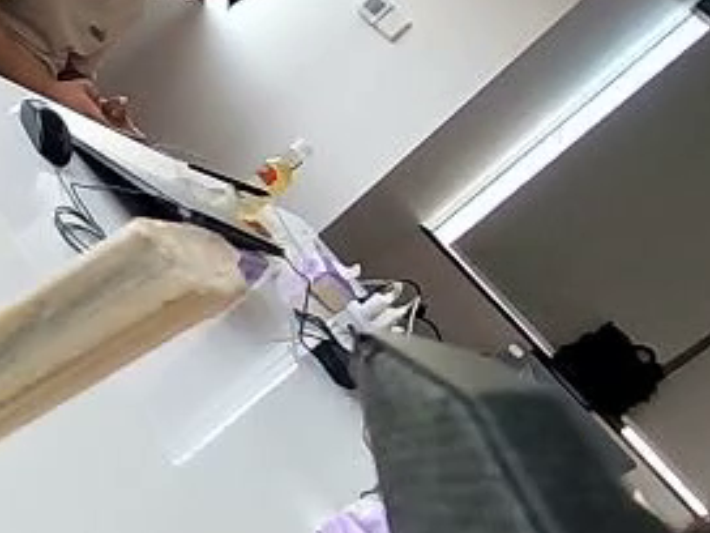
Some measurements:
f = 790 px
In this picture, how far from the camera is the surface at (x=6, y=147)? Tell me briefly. The surface at (x=6, y=147) sits about 30.7 in away.
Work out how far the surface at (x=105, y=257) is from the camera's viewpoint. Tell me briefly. 5.6 in, roughly.
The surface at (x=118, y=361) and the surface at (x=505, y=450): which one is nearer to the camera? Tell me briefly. That would be the surface at (x=505, y=450).
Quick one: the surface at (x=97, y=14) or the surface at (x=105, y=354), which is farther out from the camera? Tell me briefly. The surface at (x=97, y=14) is the more distant one.
